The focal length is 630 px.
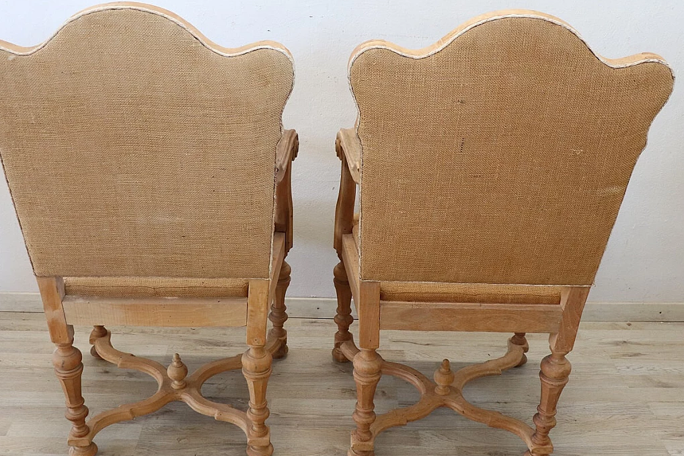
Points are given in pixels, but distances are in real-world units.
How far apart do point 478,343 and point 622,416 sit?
0.49 meters

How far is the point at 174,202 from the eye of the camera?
1261 mm

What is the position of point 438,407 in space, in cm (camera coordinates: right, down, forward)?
(27, 50, 178)

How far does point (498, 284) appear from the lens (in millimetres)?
1391

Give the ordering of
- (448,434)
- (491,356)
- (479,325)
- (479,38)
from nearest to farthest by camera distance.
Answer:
(479,38), (479,325), (448,434), (491,356)

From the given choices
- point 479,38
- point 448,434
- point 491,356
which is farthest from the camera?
point 491,356

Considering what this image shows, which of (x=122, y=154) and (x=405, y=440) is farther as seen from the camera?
(x=405, y=440)

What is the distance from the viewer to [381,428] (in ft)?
5.36

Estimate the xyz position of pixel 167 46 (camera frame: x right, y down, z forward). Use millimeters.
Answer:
(-307, -318, 1096)

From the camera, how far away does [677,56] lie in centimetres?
195

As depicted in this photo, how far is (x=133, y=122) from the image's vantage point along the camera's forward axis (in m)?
1.16

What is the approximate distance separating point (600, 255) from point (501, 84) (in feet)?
1.50

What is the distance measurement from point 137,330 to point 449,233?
4.25 feet

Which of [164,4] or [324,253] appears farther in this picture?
[324,253]

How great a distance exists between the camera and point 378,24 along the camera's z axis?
1861mm

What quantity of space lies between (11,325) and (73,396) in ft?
2.57

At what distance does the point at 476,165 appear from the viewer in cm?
122

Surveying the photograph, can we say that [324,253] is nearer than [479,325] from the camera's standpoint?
No

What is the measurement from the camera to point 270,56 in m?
1.12

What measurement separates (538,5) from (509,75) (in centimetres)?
88

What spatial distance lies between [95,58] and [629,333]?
1953 millimetres

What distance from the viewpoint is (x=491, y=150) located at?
1.21m

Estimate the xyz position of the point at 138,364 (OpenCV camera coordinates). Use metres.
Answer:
(-0.60, 0.40, 1.84)
